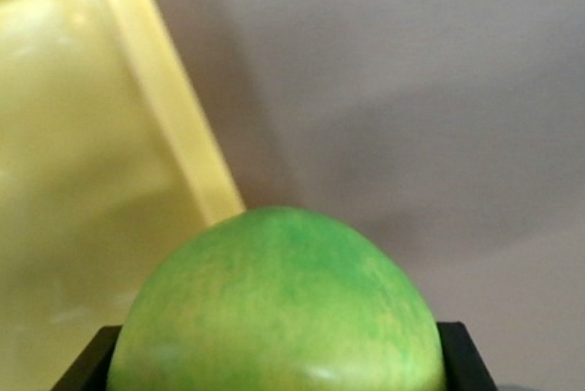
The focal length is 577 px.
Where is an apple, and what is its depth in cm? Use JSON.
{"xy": [280, 344], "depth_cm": 11.0}
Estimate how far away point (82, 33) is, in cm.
21.0
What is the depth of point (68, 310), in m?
0.244
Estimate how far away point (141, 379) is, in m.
0.114
